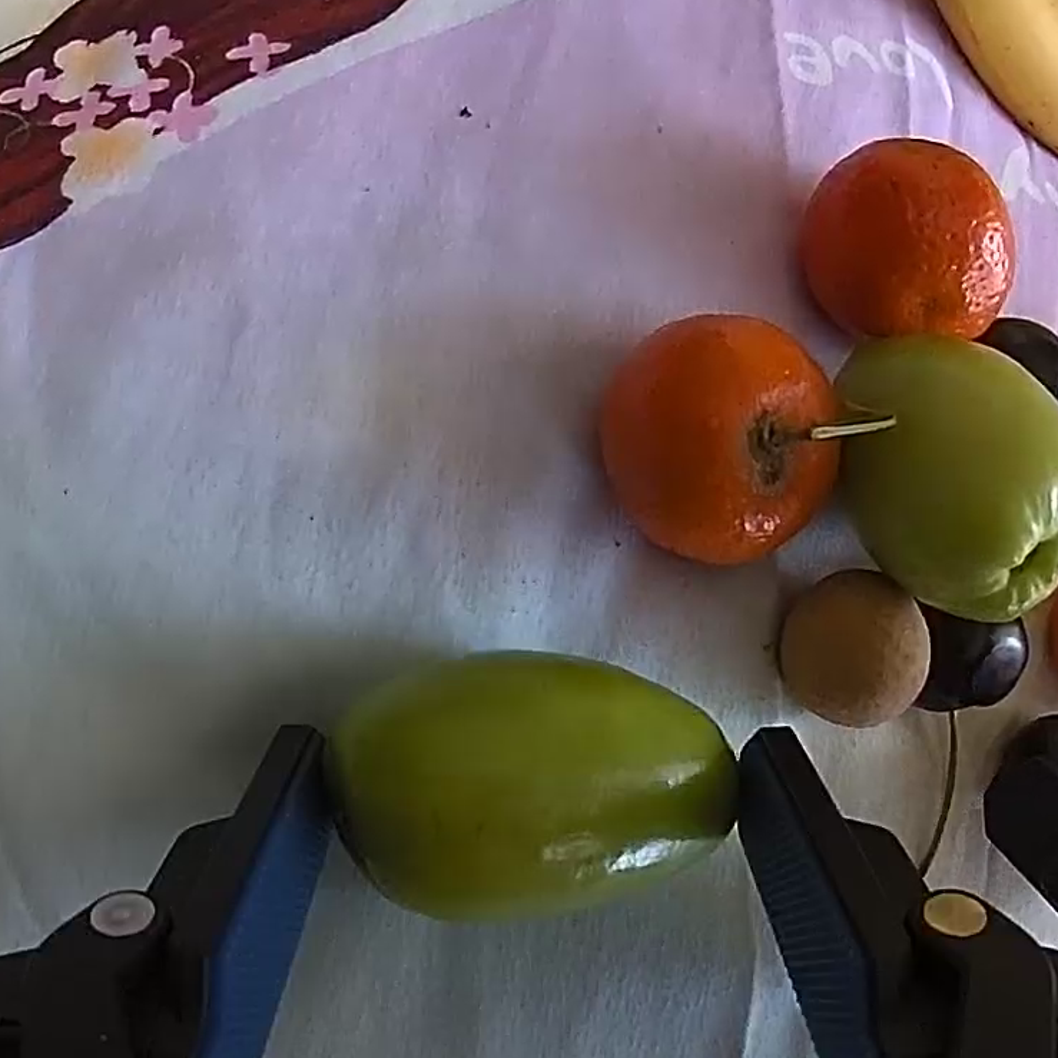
Question: Length of the oblong green fruit @ [513, 780] (longest side)? Answer in a sentence.
Answer: It measures roughly 5 centimeters.

Question: closer one? the green apple @ [965, 497] / the dark cherry @ [974, 659]
Tell me briefly.
Answer: the green apple

Question: Length of the straight line joining the green apple @ [965, 497] and the oblong green fruit @ [513, 780]? Tell me briefly.
Answer: Somewhere around 7 centimeters.

Question: From where this photo was taken, how far away is the oblong green fruit @ [513, 780]? Answer in a sentence.
Answer: The depth is 10 centimeters.

Question: How wide is the oblong green fruit @ [513, 780], for grasping purposes? Tell me briefly.
Answer: Maybe 3 centimeters.

